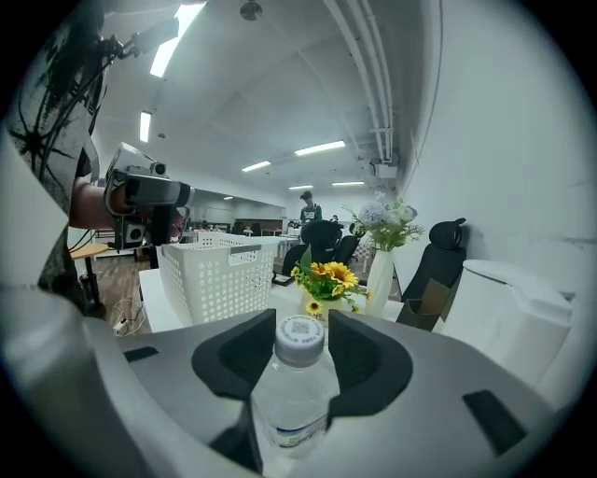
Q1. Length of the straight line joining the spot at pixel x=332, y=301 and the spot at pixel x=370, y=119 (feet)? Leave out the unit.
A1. 12.6

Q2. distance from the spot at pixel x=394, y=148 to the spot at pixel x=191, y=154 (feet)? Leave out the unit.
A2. 20.8

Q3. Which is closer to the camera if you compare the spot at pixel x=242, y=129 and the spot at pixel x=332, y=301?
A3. spot at pixel x=332, y=301

